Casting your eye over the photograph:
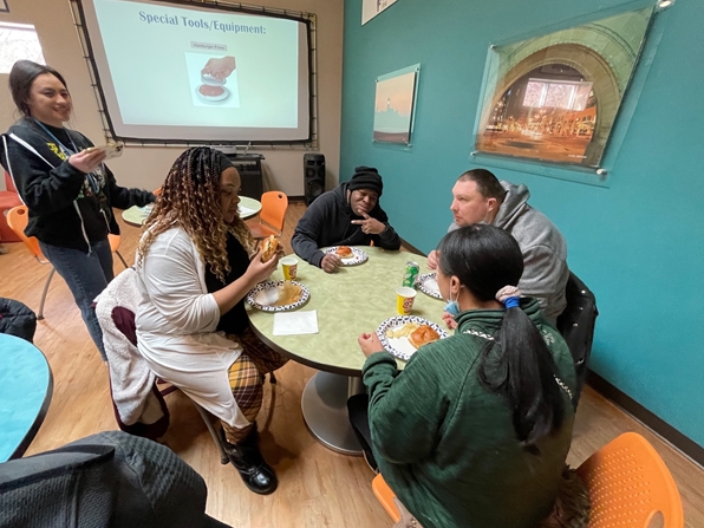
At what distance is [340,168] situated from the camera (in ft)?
18.9

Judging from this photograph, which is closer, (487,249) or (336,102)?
(487,249)

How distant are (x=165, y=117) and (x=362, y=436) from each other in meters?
5.21

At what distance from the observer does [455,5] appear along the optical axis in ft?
8.74

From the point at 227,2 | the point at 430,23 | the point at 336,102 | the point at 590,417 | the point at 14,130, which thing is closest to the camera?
the point at 14,130

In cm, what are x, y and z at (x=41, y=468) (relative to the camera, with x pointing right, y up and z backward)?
(-33, -21, -33)

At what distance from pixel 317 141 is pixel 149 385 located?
5.00 m

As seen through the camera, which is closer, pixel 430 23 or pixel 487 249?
pixel 487 249

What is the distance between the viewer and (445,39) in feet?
9.26

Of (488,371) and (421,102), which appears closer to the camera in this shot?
(488,371)

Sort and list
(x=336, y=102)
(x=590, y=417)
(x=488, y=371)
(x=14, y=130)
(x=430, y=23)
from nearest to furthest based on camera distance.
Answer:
(x=488, y=371) → (x=14, y=130) → (x=590, y=417) → (x=430, y=23) → (x=336, y=102)

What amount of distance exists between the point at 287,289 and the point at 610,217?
177cm

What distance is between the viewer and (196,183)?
1.06 meters

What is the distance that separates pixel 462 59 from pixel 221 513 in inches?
132

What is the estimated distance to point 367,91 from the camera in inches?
171

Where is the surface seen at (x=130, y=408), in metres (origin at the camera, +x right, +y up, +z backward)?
(-0.87, -0.56, -1.23)

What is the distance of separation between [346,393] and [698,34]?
2.27 m

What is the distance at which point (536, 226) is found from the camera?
1.29 meters

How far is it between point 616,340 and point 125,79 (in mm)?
5900

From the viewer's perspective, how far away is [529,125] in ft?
6.96

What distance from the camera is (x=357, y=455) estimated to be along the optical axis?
1451 millimetres

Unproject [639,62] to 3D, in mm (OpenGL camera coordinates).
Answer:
(1391, 979, -1560)

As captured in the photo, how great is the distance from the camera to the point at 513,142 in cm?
227
